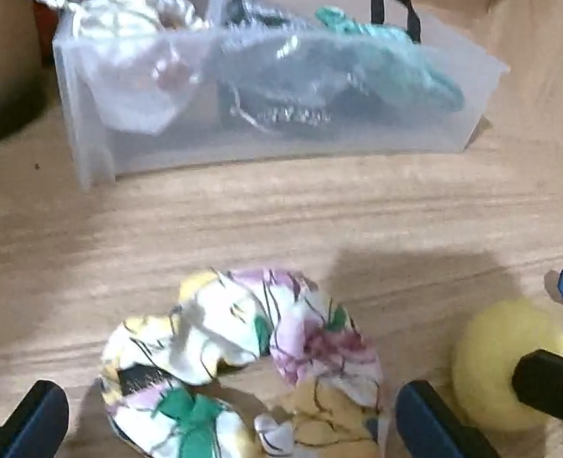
Q1. Length of the straight line joining pixel [161, 257] and the floral fabric scrunchie near [246, 386] in mm?
A1. About 64 millimeters.

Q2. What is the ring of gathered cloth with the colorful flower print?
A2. A fabric scrunchie.

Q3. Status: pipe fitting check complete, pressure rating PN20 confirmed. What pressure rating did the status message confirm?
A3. The confirmed pressure rating is PN20.

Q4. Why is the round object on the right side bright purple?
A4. It isn't purple; it's yellow.

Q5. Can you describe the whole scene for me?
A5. A flower-patterned scrunchie lies on a light wood-grain surface, with a round yellow object to its right. Behind it is a translucent plastic bin holding bunched-up items, some in clear plastic and one teal. Dark gripper tips show along the bottom and right edges.

